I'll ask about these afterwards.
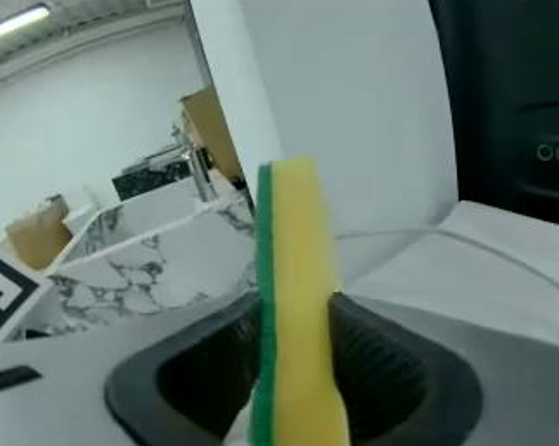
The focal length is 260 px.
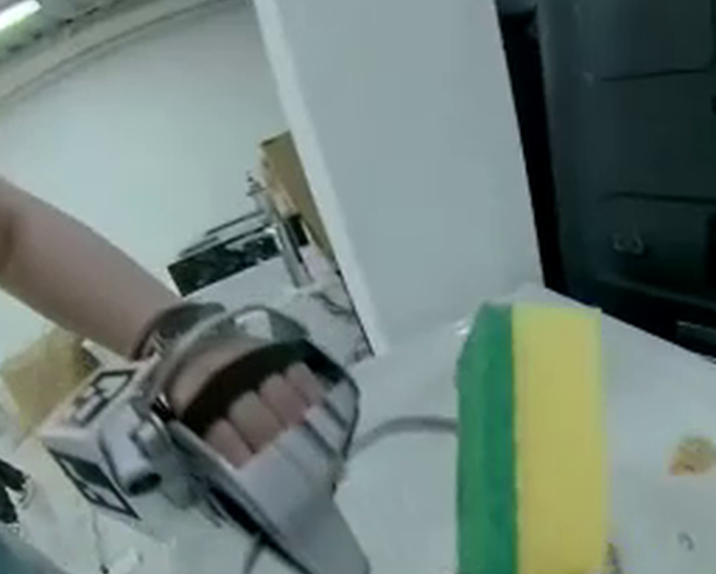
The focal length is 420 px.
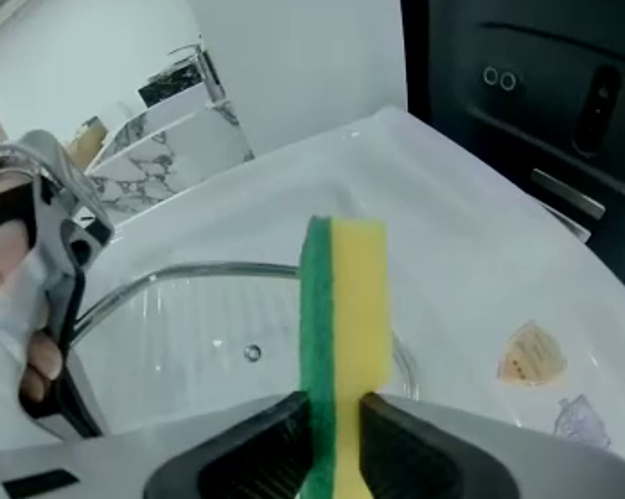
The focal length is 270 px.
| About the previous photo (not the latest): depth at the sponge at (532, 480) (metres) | 0.09 |
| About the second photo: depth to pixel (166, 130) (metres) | 3.73 |
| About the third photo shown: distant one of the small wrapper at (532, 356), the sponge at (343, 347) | small wrapper |
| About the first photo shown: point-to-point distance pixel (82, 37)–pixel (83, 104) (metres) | 0.95 |
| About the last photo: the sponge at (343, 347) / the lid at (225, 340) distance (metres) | 0.17 |
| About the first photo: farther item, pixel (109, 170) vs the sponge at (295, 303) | pixel (109, 170) |
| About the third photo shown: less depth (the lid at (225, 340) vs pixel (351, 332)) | pixel (351, 332) |
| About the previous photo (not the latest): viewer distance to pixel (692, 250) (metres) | 0.37 |
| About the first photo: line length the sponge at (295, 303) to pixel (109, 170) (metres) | 4.05 |
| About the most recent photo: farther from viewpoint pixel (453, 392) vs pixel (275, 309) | pixel (275, 309) |
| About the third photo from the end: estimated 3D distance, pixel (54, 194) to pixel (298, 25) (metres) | 4.46 |
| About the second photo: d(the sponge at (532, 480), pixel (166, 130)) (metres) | 4.25 |
